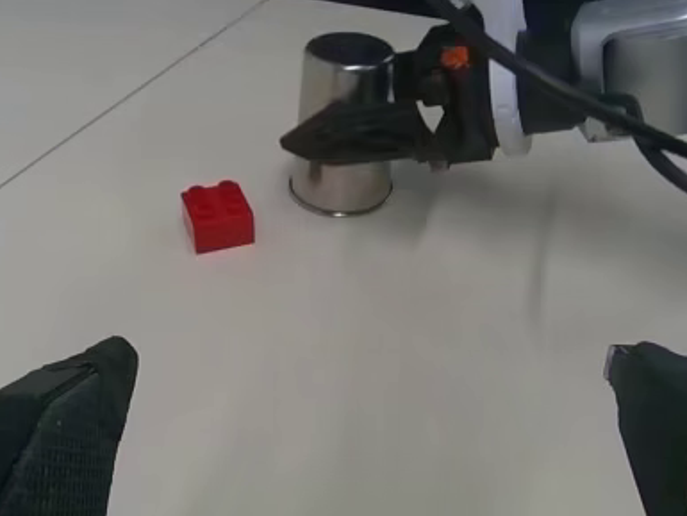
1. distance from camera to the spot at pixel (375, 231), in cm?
approx. 37.3 cm
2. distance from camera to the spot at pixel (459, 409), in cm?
approx. 27.9 cm
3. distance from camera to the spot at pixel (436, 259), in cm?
approx. 35.9 cm
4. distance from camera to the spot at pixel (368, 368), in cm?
approx. 29.5 cm
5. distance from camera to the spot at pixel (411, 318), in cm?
approx. 32.3 cm
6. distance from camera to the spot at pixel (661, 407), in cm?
approx. 8.8 cm
